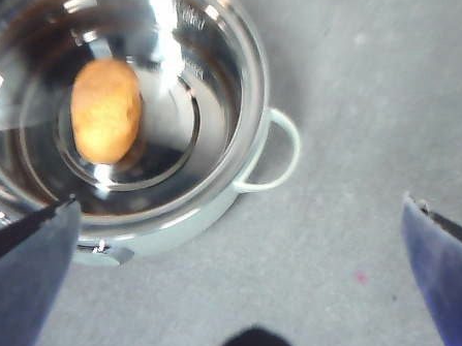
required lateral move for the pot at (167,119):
left
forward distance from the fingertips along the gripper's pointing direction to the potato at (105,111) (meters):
0.238
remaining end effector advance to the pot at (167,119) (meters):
0.327
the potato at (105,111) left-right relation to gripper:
left
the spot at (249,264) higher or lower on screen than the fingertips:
lower
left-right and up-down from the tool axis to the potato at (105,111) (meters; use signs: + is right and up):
-0.116, -0.057
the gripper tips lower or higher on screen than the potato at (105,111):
lower
